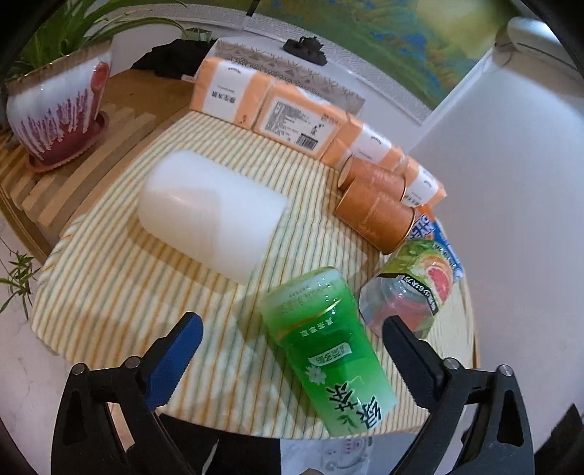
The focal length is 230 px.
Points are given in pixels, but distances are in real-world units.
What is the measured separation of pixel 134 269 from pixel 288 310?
4.91 inches

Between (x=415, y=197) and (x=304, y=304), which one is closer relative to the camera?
(x=304, y=304)

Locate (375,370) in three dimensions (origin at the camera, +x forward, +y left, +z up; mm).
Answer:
(128, -55, -81)

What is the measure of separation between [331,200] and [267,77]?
0.19m

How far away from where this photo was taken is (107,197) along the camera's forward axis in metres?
0.16

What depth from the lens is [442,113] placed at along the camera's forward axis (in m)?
1.18

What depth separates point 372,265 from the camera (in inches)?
10.50

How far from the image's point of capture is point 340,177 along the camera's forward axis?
31.6 centimetres

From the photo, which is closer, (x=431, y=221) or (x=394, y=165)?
(x=431, y=221)

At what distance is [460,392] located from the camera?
47mm

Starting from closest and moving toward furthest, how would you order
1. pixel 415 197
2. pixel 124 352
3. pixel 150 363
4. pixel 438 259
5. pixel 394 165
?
pixel 150 363 → pixel 124 352 → pixel 438 259 → pixel 394 165 → pixel 415 197

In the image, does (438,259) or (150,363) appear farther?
(438,259)

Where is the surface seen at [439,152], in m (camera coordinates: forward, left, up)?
(1.189, -0.993, 0.652)

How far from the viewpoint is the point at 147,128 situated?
24.9 cm

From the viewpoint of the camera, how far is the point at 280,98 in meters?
0.25

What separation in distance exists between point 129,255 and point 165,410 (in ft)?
0.40

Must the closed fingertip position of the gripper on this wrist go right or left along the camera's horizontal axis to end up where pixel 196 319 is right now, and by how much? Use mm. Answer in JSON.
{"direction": "left", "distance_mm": 49}

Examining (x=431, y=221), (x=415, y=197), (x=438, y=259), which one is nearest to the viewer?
(x=438, y=259)

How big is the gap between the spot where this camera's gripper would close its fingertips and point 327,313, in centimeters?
2.1

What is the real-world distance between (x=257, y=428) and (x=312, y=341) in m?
0.09

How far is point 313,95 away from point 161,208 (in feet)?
0.85

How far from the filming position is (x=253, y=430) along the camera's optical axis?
125 mm

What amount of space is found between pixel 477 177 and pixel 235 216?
1299 millimetres

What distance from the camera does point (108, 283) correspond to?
12.9cm

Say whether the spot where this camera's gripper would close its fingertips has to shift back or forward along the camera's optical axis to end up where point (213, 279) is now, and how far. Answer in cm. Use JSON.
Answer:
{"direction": "forward", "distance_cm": 4.3}

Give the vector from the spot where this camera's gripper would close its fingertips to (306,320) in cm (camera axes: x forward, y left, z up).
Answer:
(0.1, -0.8, -0.9)

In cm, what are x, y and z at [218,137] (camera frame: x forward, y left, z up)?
(26.1, 10.0, 14.7)
